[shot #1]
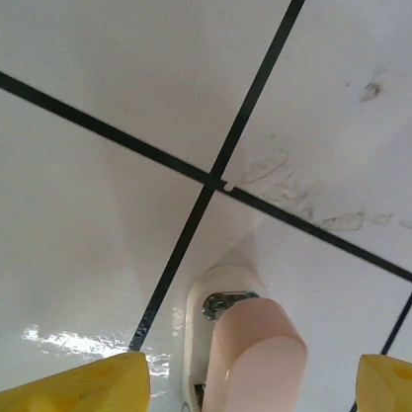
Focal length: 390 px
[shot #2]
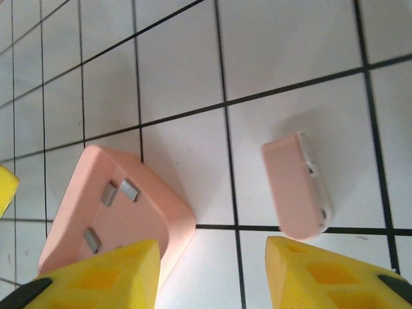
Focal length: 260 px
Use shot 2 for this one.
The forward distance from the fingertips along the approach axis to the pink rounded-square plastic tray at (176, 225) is 8 centimeters.
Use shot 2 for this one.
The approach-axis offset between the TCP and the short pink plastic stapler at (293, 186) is 5 centimeters.
